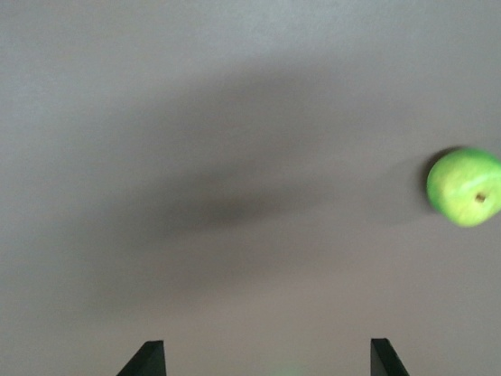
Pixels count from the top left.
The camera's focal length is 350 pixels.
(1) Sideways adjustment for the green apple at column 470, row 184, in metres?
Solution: right 0.194 metres
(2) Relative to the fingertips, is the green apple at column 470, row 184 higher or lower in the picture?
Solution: higher
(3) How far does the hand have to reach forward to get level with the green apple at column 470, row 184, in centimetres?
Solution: around 19.4 centimetres
